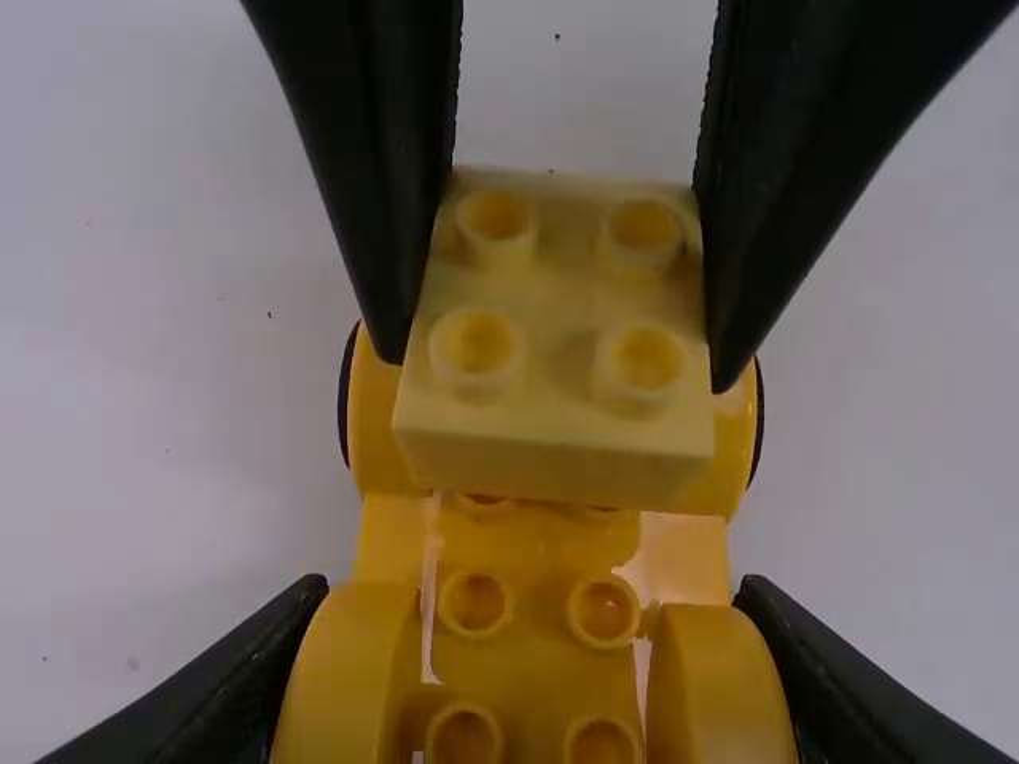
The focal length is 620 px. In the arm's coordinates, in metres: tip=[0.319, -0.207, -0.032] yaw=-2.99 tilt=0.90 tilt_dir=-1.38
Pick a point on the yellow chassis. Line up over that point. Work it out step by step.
Yellow chassis: pixel (537, 661)
Going straight down, the gripper lands at: (526, 613)
Error right in the picture ≈ 0.002 m
Error up in the picture ≈ -0.007 m
Picture right, in the arm's axes = (cos(yaw), sin(yaw)) = (cos(-2.99), sin(-2.99)) = (-0.989, -0.151)
Picture up, in the arm's axes = (-sin(yaw), cos(yaw)) = (0.151, -0.989)
Move = error right · picture right + error up · picture up = 0.002 · (-0.989, -0.151) + (-0.007) · (0.151, -0.989) = (-0.003, 0.007) m
Target = tip + move = (0.319, -0.207) + (-0.003, 0.007) = (0.316, -0.200) m
Length of the move = √((-0.003)² + 0.007²) = 0.008 m
Already lined up (within 0.02 m)? 0.008 < 0.02, so yes
